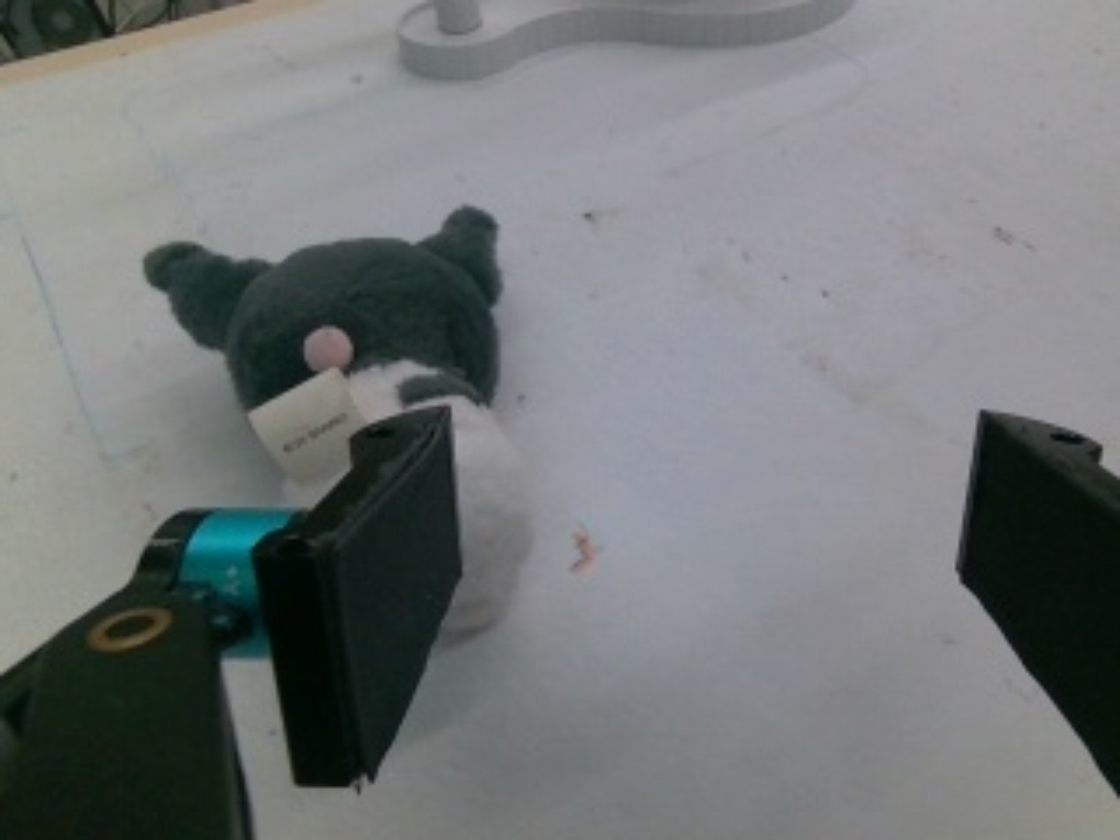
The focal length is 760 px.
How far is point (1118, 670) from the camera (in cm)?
7.5
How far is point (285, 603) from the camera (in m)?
0.069
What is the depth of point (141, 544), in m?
0.189
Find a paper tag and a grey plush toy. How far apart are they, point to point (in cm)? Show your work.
Paper tag: pixel (306, 425), depth: about 13.3 cm
Grey plush toy: pixel (372, 306), depth: about 16.7 cm
Gap across the image: about 2.6 cm
Depth gap = 16.7 - 13.3 = 3.4 cm
Distance = sqrt(gap across the image^2 + depth gap^2) = sqrt(2.6^2 + 3.4^2) = 4.3 cm
